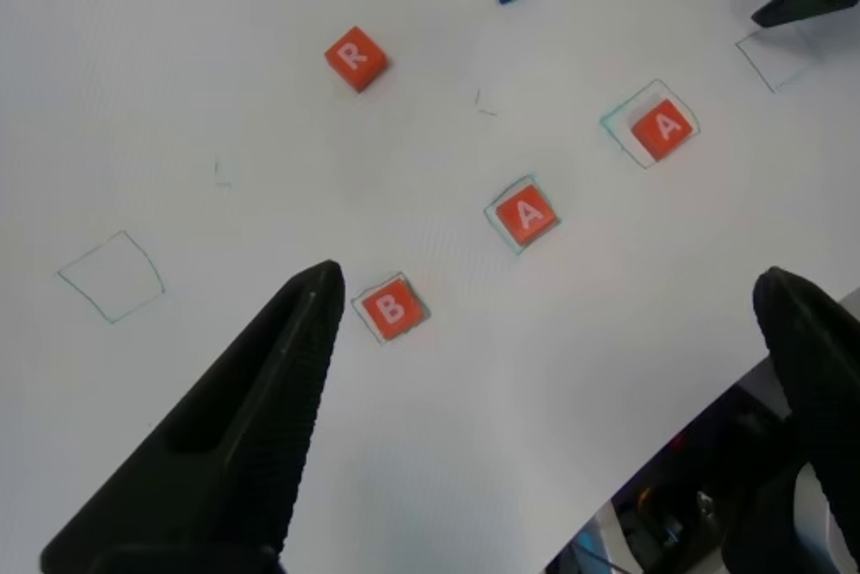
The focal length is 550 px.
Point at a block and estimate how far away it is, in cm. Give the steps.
Pixel: (356, 58)
Endpoints: (339, 40), (376, 77)
Size in pixels = sqrt((376 - 339)^2 + (77 - 40)^2) = 52 px
True size: about 3.3 cm
Distance = focal length * true size / size in pixels = 550 * 3.3 / 52 = 34.9 cm
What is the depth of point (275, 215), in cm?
37.0
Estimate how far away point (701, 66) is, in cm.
40.3
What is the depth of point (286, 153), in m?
0.373
